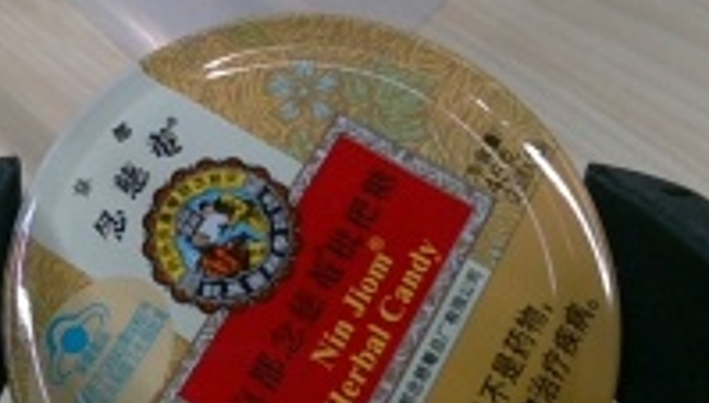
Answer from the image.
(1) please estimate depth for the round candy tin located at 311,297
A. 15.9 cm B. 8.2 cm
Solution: B. 8.2 cm
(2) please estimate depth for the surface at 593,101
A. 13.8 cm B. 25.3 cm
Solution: B. 25.3 cm
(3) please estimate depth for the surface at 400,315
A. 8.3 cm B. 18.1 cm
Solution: A. 8.3 cm
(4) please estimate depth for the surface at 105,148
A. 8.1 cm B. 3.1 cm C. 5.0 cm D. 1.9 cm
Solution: A. 8.1 cm
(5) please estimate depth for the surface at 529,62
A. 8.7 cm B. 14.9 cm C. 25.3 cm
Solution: C. 25.3 cm
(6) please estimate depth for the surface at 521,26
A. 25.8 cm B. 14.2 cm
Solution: A. 25.8 cm
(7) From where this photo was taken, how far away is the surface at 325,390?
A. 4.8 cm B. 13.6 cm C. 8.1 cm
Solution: C. 8.1 cm
